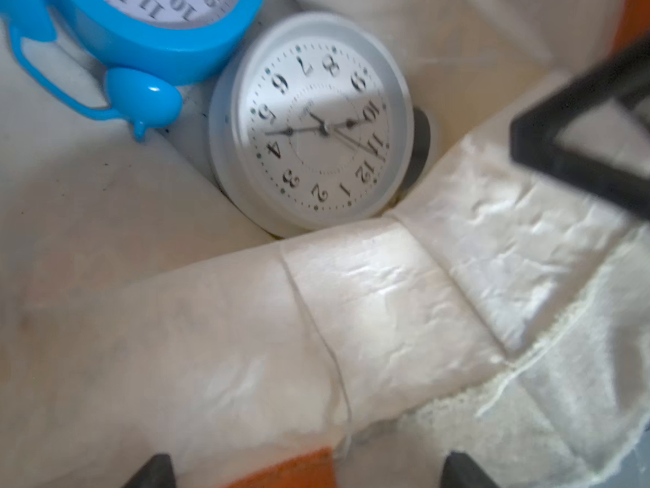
Is the point at column 304, row 124 more distant from the camera than 40 cm? No.
depth from camera for the point at column 643, row 486
(Unit: centimetres) Approximately 42.9 cm.
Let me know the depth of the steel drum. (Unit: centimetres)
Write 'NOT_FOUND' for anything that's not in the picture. NOT_FOUND
